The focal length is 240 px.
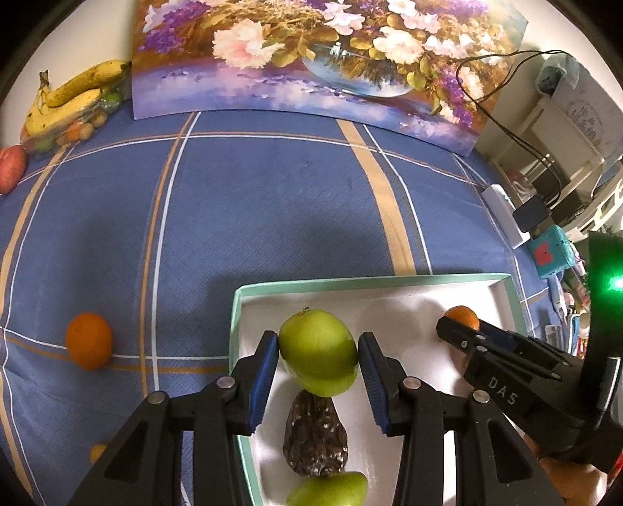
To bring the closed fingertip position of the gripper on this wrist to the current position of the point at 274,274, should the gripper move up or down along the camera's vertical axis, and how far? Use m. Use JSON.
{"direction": "up", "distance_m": 0.034}

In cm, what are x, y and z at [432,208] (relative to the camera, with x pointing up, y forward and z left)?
(7.7, 24.8, -13.8)

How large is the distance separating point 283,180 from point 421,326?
0.576 ft

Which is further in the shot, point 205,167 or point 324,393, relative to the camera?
point 205,167

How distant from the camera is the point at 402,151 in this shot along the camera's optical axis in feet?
0.953

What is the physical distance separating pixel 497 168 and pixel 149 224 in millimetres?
710

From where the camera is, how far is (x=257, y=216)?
182 mm

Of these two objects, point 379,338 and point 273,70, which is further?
point 273,70

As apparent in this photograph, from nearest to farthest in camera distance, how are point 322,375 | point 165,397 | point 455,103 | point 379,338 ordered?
1. point 165,397
2. point 322,375
3. point 379,338
4. point 455,103

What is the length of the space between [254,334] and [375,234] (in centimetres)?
13.2

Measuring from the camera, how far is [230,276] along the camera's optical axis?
0.159 m

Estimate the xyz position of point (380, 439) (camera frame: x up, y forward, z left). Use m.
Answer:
(-0.118, 0.135, -0.046)

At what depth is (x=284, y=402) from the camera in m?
0.133

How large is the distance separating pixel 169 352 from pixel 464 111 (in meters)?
0.514

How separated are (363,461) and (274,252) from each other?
0.167m

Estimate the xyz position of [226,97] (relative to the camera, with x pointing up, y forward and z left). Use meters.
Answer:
(0.224, 0.227, 0.113)

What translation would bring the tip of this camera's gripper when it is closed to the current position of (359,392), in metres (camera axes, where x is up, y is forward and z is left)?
(-0.047, 0.017, -0.031)

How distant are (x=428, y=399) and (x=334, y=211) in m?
0.172

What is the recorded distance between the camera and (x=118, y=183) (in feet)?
0.521

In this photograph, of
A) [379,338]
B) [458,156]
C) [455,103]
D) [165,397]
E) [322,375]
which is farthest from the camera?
[458,156]

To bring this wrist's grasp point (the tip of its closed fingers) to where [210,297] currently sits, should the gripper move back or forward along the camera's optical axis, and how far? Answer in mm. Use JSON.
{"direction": "forward", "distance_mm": 19}

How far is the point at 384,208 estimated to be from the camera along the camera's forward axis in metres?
0.221

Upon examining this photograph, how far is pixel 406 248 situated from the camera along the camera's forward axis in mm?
210

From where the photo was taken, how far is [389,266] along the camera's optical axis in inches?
7.78

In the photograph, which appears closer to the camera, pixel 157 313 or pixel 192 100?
pixel 157 313

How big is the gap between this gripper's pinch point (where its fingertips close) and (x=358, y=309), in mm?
53

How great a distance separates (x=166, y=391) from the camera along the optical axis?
116 mm
